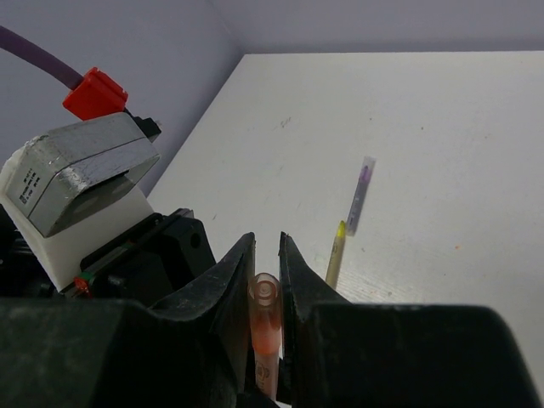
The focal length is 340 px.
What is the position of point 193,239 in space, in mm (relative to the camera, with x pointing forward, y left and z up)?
(172, 44, -19)

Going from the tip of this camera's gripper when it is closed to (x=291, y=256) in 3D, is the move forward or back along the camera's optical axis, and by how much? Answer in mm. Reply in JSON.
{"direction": "back", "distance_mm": 33}

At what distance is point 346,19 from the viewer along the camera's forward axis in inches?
22.62

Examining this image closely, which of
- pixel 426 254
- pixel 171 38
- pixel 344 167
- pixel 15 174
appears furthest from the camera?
pixel 171 38

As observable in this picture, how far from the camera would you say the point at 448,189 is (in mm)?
411

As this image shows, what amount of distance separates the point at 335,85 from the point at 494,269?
39.7 centimetres

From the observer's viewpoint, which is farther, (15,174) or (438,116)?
(438,116)

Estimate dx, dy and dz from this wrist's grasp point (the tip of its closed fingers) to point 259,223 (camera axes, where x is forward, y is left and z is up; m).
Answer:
(0.388, 0.025, -0.015)

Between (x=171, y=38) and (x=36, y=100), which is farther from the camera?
(x=171, y=38)

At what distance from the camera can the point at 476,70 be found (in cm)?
46.9

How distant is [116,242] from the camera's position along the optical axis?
0.162m

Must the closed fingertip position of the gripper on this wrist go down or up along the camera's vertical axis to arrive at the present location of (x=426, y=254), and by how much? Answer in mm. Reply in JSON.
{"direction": "down", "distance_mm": 42}

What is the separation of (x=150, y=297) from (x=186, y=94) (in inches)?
27.70

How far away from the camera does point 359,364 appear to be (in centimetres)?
3.1

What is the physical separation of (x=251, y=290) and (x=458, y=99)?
46.8 centimetres

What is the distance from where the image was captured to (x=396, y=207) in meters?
0.434

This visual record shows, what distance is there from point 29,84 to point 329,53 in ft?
1.751

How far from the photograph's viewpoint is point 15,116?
55.2 centimetres

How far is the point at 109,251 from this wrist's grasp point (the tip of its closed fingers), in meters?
0.077

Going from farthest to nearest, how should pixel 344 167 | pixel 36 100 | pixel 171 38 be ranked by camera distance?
1. pixel 171 38
2. pixel 36 100
3. pixel 344 167

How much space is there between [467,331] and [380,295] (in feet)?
1.267

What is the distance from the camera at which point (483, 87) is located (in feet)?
1.483

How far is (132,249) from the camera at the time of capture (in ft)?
0.517

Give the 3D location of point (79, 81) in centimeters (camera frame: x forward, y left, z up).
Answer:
(14.7, 8.8, 5.4)

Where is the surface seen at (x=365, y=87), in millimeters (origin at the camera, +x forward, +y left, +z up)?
(561, -145, 192)

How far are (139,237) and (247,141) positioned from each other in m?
0.499

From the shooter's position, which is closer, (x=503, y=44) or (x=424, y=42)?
(x=503, y=44)
